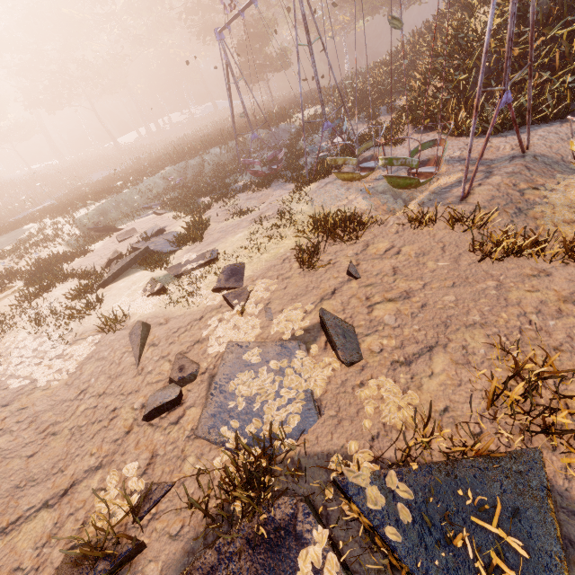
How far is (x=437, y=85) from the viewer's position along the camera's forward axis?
41.1ft

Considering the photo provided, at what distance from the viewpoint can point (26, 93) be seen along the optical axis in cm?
4275

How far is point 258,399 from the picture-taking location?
4.02m

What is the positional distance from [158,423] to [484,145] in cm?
858

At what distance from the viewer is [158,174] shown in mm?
20906

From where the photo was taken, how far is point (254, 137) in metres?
15.5

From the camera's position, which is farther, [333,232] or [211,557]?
[333,232]

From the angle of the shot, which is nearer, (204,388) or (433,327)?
(433,327)

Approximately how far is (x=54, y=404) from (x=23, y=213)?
118 ft

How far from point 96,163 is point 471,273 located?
5725cm

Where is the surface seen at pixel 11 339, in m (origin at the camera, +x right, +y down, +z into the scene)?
(-7.25, 1.36, 7.54)

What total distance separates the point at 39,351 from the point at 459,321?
887cm

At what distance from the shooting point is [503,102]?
20.7ft

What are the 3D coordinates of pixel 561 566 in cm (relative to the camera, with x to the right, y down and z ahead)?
(199, 202, 208)

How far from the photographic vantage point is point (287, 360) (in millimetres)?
4391

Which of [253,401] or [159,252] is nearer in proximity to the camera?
[253,401]

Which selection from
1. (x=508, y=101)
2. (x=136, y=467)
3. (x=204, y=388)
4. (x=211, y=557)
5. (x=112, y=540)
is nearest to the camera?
(x=211, y=557)

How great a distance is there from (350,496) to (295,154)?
678 inches

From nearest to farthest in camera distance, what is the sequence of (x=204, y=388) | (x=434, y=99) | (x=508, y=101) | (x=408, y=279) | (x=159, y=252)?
(x=204, y=388)
(x=408, y=279)
(x=508, y=101)
(x=159, y=252)
(x=434, y=99)

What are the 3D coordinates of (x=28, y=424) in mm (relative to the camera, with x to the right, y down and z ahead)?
(-4536, 2398, 5031)

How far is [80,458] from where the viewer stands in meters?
4.29

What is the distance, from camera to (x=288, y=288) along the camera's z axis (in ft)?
20.0

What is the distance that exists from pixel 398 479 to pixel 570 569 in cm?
126
